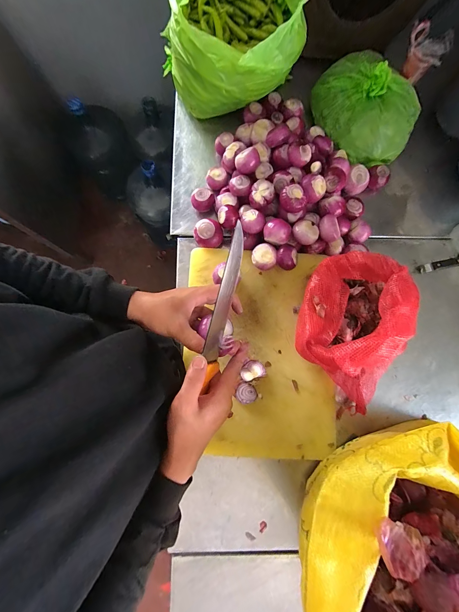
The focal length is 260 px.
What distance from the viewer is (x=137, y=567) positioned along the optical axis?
0.283 metres

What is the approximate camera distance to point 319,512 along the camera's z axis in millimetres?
289

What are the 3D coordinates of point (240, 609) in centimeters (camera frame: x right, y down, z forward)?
(1.9, 54.4, 47.1)

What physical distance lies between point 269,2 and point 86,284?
0.607 m

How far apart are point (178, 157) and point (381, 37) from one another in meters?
0.542

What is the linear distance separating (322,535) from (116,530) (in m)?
0.209

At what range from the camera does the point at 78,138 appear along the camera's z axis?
3.413 ft

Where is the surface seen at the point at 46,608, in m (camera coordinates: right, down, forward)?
(-0.108, 0.179, 0.155)

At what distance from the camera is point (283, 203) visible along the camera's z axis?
1.642 feet

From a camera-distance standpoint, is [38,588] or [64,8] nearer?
[38,588]

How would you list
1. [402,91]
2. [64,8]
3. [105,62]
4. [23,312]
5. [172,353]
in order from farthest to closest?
[105,62] → [64,8] → [402,91] → [172,353] → [23,312]

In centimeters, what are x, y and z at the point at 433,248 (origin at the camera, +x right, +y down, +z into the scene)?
(45.7, -12.8, 58.9)

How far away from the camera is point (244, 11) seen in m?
0.520

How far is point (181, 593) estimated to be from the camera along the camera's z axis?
46.6 cm

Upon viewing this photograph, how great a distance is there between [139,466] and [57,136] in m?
1.227

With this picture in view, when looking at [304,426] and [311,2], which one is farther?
[311,2]

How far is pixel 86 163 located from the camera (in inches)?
42.54

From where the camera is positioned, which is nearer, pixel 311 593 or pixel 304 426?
pixel 311 593

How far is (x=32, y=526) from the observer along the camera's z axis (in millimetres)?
157

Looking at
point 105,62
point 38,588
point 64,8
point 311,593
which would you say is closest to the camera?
point 38,588

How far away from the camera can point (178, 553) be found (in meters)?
0.480

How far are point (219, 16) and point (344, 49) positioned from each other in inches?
13.42

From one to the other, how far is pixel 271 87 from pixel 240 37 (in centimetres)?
10.4
